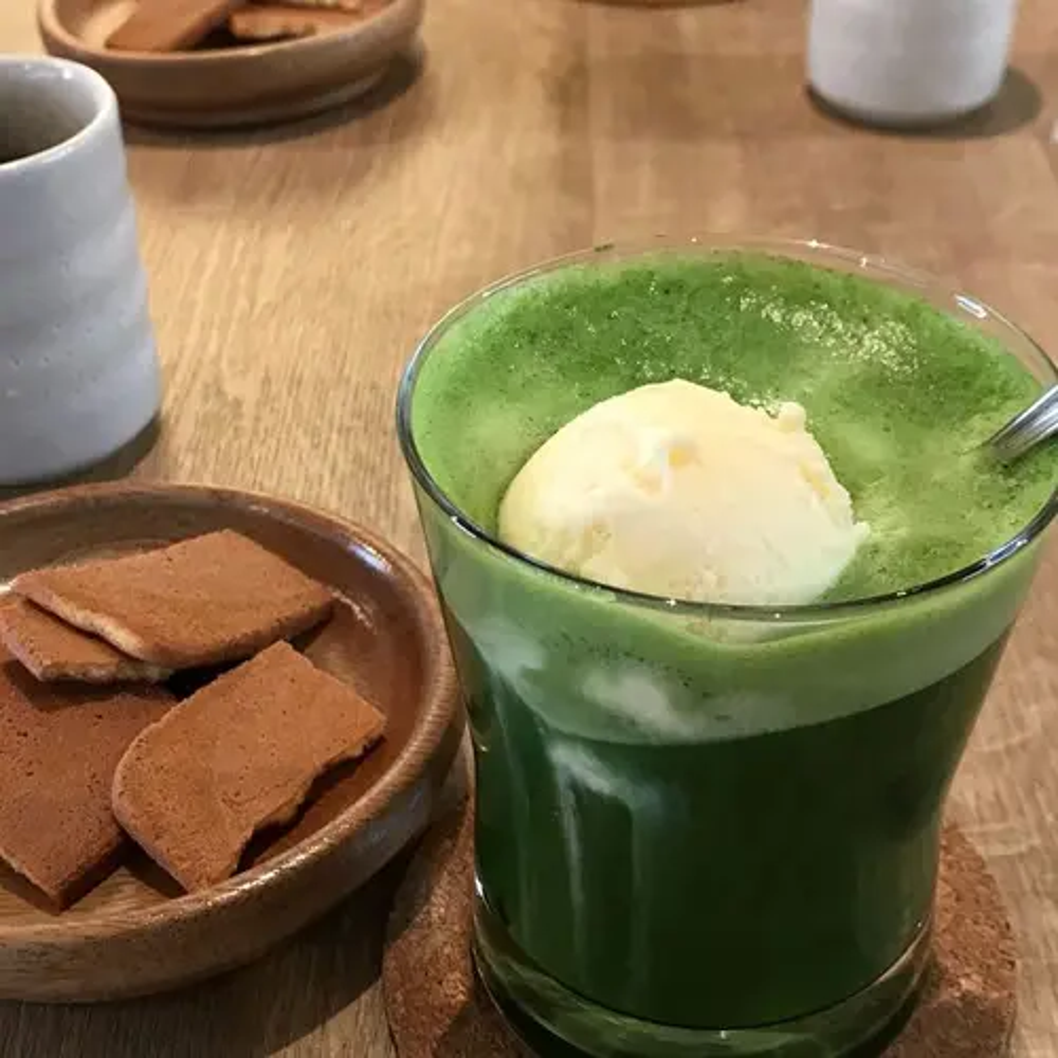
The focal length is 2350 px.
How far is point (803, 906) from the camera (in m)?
0.330
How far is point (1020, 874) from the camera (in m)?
0.370
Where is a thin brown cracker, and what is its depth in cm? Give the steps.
Position in the image: (183, 599)
Endpoints: (13, 587), (331, 604)
Span in the image = √((331 − 13)² + (604 − 587)²) = 318 px
Physical span ≈ 5.4 cm
Depth = focal length × physical span ÷ span in the image = 2350 × 5.4 ÷ 318 = 39.9 cm
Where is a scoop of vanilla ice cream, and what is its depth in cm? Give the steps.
Position in the image: (686, 502)
Endpoints: (513, 481), (864, 527)
Span in the image = √((864 − 513)² + (527 − 481)²) = 354 px
Physical span ≈ 4.7 cm
Depth = focal length × physical span ÷ span in the image = 2350 × 4.7 ÷ 354 = 31.2 cm
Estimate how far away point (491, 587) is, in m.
0.309
